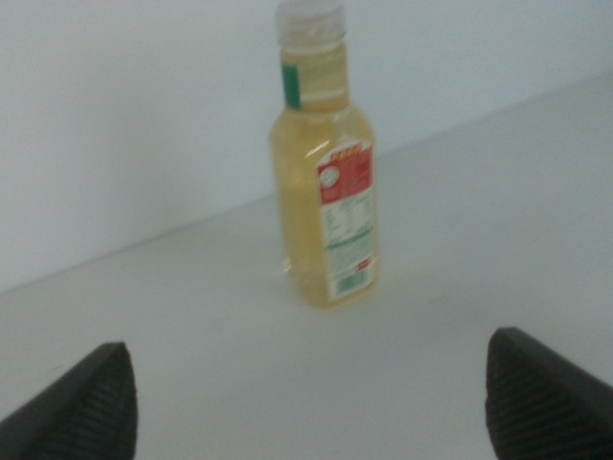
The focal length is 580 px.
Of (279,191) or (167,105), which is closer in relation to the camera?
(279,191)

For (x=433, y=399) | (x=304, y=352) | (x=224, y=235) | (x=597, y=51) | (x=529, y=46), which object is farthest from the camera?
(x=597, y=51)

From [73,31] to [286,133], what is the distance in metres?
0.189

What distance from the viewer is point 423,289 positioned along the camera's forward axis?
0.435m

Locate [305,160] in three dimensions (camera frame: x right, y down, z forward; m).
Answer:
(0.000, -0.043, 0.358)

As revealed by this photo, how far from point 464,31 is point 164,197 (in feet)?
1.132

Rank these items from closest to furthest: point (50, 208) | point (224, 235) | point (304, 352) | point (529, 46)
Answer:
point (304, 352) < point (50, 208) < point (224, 235) < point (529, 46)

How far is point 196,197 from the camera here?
0.538m

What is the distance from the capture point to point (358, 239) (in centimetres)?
39.9

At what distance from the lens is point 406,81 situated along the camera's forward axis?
0.588 m

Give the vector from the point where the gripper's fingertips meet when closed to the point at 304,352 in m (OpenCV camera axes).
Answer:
(-0.003, 0.052, 0.273)

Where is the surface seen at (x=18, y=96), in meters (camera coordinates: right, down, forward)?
(-0.213, -0.099, 0.426)

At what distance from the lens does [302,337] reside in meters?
0.403

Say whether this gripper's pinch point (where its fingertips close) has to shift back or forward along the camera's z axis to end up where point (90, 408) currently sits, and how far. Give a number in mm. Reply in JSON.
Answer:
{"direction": "back", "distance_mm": 26}

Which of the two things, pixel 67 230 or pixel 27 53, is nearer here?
pixel 27 53

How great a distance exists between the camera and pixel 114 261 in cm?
51.5

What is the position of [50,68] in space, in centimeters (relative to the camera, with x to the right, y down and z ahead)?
(-19.0, -12.0, 42.7)

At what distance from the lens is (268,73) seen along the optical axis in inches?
20.23

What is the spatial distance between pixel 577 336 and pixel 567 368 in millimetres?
311

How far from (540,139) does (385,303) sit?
309mm

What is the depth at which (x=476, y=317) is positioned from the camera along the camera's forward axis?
1.316 feet

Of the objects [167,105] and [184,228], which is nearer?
[167,105]

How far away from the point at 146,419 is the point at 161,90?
26.2cm

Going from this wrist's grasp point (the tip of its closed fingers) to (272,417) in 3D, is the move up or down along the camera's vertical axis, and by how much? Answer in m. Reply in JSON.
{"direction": "down", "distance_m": 0.081}

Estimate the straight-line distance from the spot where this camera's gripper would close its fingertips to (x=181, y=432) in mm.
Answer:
253

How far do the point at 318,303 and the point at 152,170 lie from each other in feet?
0.642

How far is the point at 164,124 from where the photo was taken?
490 millimetres
